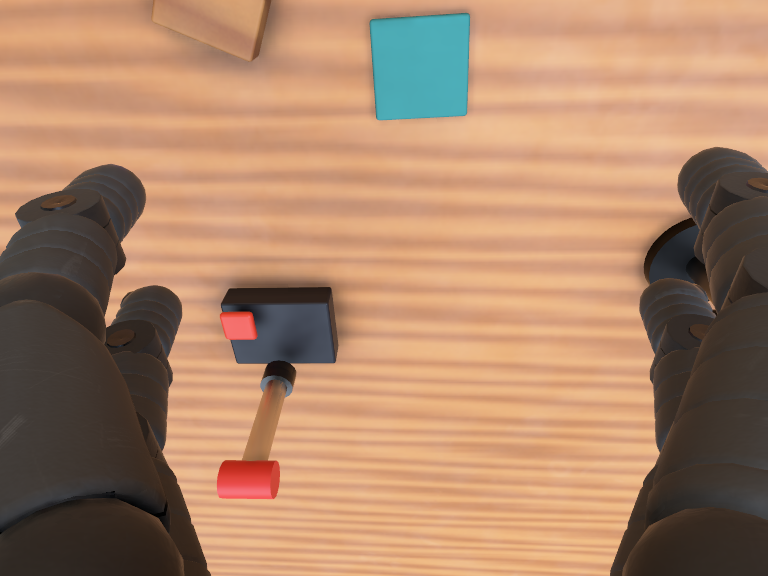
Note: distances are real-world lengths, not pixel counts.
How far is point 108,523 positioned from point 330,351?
1.131 feet

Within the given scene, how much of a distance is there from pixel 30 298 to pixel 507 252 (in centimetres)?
31.7

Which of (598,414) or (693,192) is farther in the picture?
(598,414)

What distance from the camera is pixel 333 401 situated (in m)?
0.45

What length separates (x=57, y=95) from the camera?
307mm

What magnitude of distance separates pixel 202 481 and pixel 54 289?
1.688ft

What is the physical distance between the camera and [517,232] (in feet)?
1.14

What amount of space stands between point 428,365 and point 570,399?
0.13m

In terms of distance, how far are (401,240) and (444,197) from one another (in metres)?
0.04

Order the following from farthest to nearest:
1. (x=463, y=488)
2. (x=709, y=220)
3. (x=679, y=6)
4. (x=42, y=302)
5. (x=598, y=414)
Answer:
(x=463, y=488), (x=598, y=414), (x=679, y=6), (x=709, y=220), (x=42, y=302)

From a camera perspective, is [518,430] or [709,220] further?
[518,430]

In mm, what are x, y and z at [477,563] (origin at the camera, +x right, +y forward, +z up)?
(112, 602, -330)

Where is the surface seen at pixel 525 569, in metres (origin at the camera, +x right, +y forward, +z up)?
(0.171, 0.606, -0.340)

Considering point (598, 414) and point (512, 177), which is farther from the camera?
point (598, 414)

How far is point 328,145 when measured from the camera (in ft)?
1.05

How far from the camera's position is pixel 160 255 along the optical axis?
37.1cm

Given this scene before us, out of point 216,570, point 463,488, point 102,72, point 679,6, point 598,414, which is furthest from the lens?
point 216,570

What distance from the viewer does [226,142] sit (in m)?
0.32

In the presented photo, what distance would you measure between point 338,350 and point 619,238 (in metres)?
0.23

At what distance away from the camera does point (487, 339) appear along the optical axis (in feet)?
1.33

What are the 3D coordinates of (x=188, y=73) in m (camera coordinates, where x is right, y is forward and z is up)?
(-0.116, 0.297, 0.127)

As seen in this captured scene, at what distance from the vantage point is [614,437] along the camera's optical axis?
465 mm

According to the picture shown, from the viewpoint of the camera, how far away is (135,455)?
0.181 feet
